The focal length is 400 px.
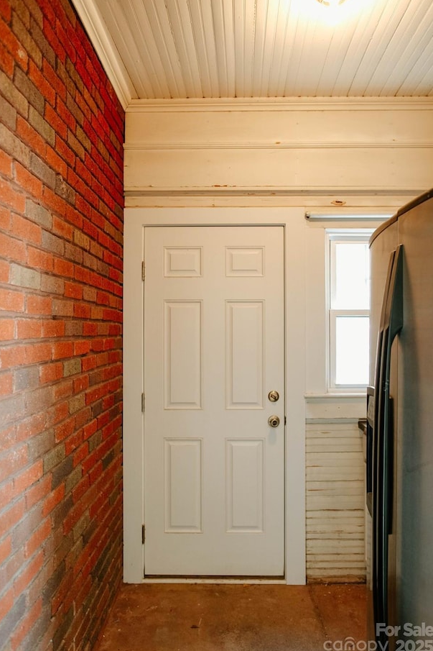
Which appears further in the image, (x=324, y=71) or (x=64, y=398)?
(x=324, y=71)

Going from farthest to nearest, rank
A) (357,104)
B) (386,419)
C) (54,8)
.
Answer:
(357,104), (54,8), (386,419)

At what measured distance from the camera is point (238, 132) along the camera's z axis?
2192mm

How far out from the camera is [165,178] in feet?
7.22

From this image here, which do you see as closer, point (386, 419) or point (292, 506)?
point (386, 419)

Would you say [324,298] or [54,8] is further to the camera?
[324,298]

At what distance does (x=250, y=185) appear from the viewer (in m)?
2.19

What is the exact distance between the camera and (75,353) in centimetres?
152

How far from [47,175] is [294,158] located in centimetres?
139

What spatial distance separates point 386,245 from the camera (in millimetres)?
1078

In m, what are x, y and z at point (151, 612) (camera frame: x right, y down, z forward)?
(-0.31, 1.39, 1.97)

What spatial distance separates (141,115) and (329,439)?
6.77 feet

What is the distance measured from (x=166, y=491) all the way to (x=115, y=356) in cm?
81

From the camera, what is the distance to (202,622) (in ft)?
6.26

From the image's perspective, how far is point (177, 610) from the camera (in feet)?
6.53

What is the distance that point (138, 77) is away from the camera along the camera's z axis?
2.01 metres

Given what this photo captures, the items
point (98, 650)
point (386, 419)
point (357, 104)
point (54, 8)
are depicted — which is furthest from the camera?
point (357, 104)

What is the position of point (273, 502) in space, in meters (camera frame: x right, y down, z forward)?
(0.32, 0.97, 2.22)

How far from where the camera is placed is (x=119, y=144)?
2123mm

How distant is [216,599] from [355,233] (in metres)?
2.07

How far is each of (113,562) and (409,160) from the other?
261 cm

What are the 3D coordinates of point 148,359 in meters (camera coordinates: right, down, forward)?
(-0.38, 0.19, 2.24)

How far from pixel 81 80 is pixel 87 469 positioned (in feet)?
5.09
